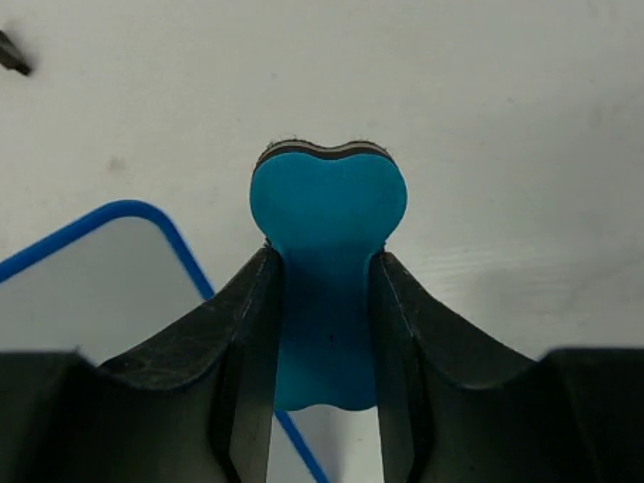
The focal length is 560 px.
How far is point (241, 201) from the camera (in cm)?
36.8
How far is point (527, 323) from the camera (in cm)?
28.3
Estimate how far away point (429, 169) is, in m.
0.324
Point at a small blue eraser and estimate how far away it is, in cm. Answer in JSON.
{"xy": [327, 235], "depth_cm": 13.6}
